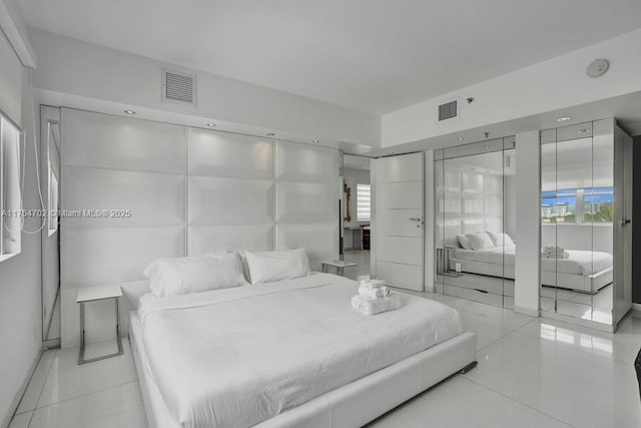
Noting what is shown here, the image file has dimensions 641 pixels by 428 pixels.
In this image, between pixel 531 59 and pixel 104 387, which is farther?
pixel 531 59

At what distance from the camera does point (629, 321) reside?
3.76 m

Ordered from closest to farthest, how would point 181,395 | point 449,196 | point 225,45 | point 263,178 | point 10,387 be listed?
point 181,395, point 10,387, point 225,45, point 263,178, point 449,196

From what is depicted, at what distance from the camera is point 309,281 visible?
140 inches

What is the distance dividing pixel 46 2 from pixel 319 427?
3333 mm

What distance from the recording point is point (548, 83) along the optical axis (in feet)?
10.4

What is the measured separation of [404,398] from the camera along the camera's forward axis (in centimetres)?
207

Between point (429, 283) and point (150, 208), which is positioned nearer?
point (150, 208)

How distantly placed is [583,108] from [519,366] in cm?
247

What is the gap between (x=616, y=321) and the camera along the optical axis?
347 cm

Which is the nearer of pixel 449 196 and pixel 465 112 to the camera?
pixel 465 112

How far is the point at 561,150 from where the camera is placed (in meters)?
3.73

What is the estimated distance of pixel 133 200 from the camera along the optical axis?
3.31 metres

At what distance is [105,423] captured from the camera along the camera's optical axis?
1990 mm

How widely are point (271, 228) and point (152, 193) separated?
1.45m

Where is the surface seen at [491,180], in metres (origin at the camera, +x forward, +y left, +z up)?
(4.43, -2.35, 0.46)

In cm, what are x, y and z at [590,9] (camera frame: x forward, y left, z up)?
(239, -201, 152)

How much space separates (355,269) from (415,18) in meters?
5.01

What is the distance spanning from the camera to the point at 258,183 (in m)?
4.10

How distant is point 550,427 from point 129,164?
13.1 feet

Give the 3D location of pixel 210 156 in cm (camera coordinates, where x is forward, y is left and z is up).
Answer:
(375, 128, 66)

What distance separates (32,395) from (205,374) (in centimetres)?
173

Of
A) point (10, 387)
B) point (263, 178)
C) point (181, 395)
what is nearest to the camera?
point (181, 395)
